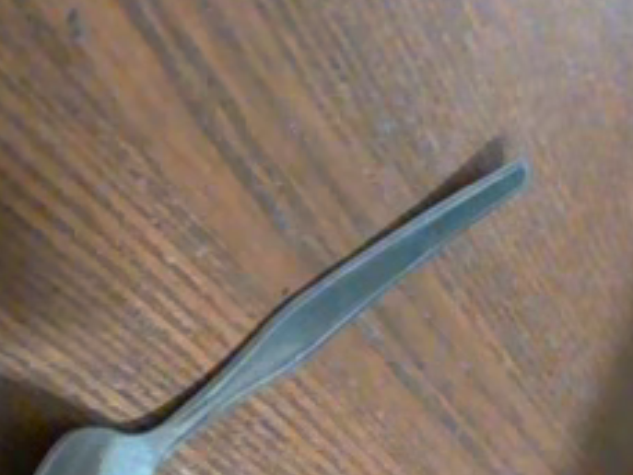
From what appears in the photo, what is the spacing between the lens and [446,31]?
0.16 meters

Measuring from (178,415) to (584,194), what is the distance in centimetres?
12.4

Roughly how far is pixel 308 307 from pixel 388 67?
4.0cm

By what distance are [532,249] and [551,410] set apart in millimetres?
42

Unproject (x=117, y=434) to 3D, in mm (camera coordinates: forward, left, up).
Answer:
(111, 25, -25)

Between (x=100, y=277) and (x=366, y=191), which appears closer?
(x=100, y=277)

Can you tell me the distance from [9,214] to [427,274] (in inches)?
3.46

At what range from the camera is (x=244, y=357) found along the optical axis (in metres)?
0.13

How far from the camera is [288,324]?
0.14 m

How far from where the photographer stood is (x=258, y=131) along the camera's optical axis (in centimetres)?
12.8

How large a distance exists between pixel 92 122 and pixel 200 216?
22mm

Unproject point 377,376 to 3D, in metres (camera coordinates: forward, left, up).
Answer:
(0.158, -0.010, -0.024)

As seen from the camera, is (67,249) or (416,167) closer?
(67,249)

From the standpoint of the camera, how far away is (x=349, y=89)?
14.3 centimetres

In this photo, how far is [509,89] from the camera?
0.595ft

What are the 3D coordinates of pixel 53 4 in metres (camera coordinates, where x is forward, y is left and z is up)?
(0.099, 0.029, 0.026)

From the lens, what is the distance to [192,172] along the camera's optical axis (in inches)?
4.65

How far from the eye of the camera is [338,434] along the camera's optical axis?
0.15 meters

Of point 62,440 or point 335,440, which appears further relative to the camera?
point 335,440

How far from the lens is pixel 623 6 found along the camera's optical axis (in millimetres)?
215

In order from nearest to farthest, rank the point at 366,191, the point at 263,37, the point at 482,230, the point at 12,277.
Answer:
the point at 12,277
the point at 263,37
the point at 366,191
the point at 482,230

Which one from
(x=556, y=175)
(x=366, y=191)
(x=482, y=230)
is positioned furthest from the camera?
(x=556, y=175)

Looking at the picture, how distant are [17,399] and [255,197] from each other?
0.05 m
